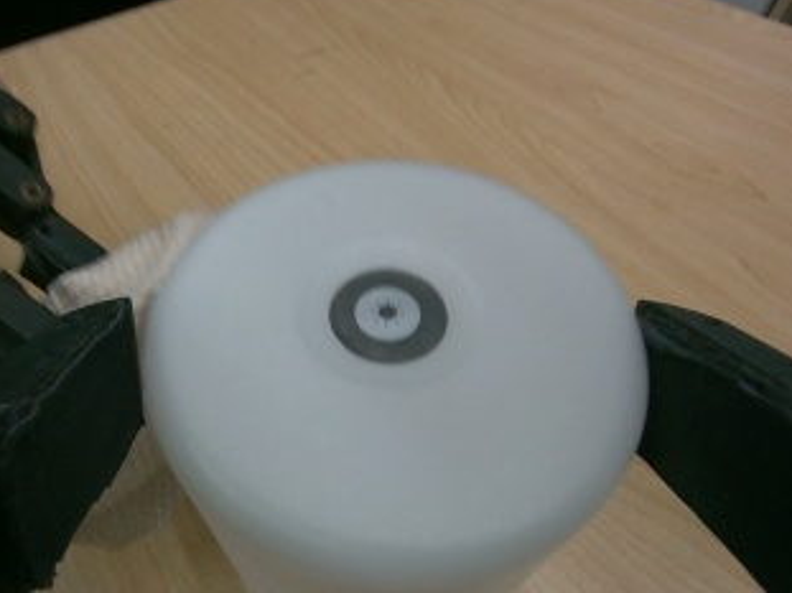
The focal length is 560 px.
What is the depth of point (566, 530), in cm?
7.5
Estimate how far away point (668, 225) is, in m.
0.268
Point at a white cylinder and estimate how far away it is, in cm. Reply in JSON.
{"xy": [396, 360], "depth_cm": 8.7}
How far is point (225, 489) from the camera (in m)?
0.077
